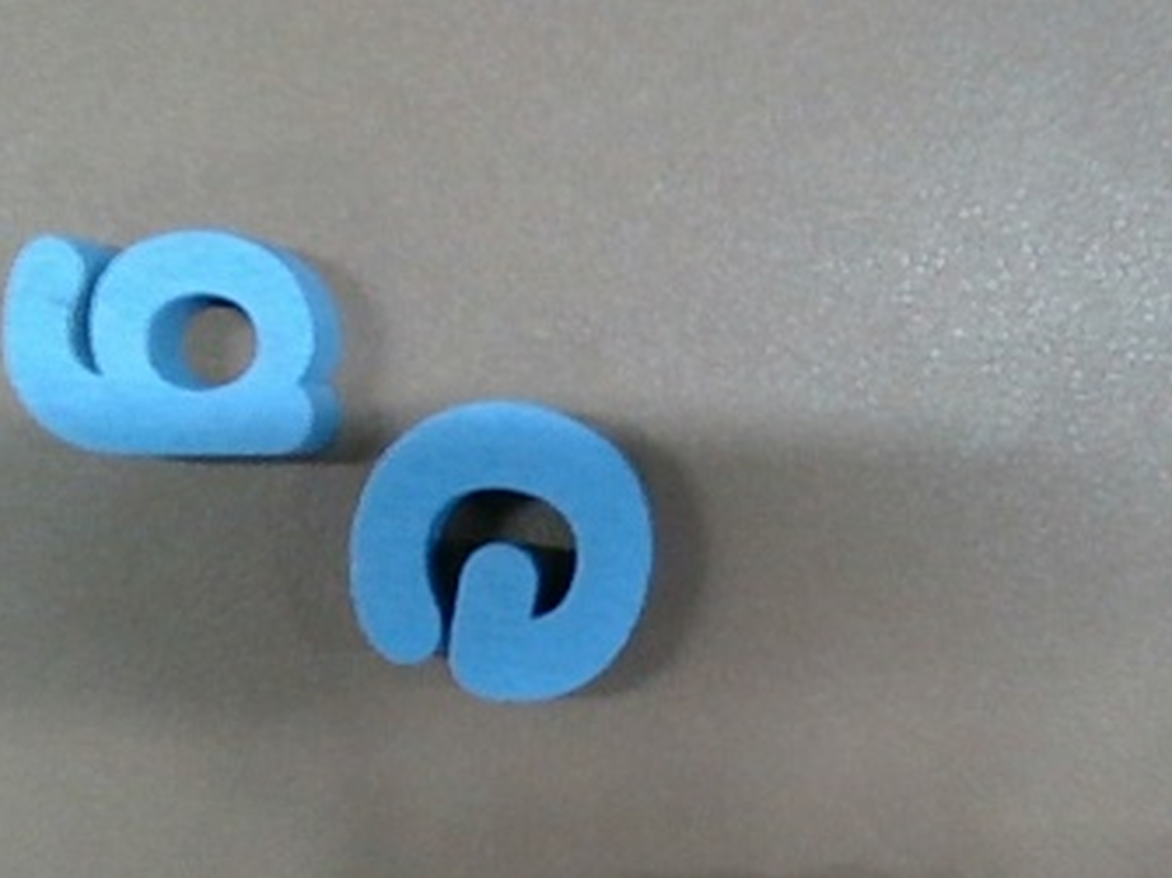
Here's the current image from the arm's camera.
the small blue letter at pixel x=92, y=313 width (real): 0.9 inches
the small blue letter at pixel x=92, y=313 length: 1.3 inches
camera range to the small blue letter at pixel x=92, y=313: 5.5 inches
